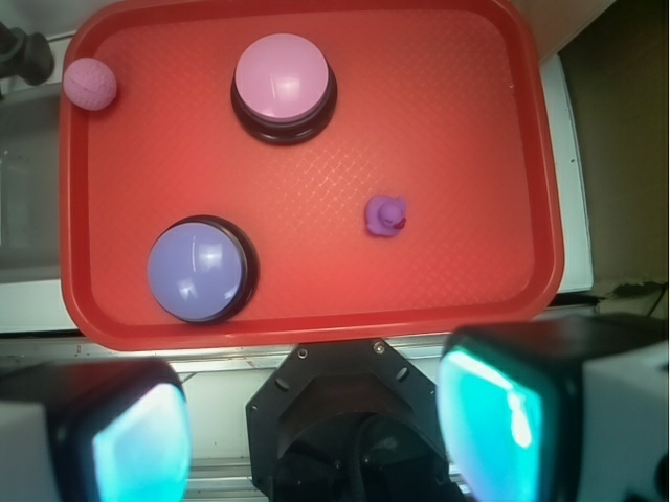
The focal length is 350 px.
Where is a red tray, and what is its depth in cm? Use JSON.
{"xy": [491, 158], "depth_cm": 28.9}
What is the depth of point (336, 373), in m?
0.258
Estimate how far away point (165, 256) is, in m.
0.246
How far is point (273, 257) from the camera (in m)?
0.280
